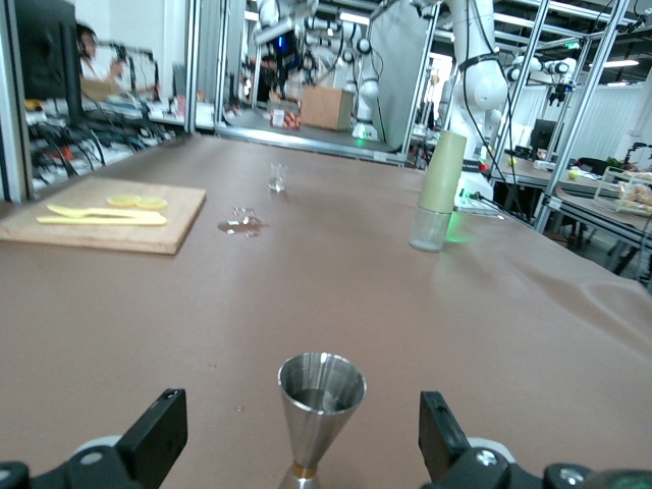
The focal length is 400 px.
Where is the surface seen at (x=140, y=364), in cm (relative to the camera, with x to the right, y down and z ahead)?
(-17.4, 10.6, 36.0)

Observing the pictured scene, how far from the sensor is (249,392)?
35.0 centimetres

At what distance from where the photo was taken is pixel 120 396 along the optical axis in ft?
1.054

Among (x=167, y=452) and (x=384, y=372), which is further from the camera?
(x=384, y=372)

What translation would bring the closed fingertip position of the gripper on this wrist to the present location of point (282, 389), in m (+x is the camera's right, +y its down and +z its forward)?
(-0.013, 0.009, 0.034)

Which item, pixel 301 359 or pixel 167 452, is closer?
pixel 167 452

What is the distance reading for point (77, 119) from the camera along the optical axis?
1275mm

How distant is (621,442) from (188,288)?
492mm

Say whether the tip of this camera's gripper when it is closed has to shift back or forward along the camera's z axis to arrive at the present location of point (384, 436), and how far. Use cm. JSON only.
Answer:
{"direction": "forward", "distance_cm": 16.5}

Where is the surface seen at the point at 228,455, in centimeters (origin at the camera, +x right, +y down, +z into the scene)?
(-7.4, 15.2, 28.7)

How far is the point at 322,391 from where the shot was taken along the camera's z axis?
218 mm

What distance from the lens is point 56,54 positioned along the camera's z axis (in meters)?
1.241

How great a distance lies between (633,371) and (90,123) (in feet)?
5.242

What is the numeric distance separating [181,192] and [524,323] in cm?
69.9

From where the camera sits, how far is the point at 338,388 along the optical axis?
0.716ft

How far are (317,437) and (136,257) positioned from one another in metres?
0.455

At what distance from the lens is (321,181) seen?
1.280 meters

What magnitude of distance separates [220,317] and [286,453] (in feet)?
0.647

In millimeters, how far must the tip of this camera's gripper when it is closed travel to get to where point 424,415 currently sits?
50

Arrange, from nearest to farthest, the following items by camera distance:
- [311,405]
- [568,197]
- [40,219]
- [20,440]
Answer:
1. [311,405]
2. [20,440]
3. [40,219]
4. [568,197]

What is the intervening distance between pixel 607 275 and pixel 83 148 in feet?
4.372

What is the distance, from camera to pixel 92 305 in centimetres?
43.3

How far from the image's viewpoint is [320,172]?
1.438m

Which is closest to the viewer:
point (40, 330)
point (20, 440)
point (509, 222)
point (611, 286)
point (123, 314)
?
point (20, 440)

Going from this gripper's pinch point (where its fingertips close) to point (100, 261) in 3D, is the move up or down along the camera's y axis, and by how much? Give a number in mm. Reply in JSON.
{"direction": "up", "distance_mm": 45}

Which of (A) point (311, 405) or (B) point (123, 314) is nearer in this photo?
(A) point (311, 405)

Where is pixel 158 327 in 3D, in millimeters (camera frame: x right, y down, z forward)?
(-182, 84, 417)
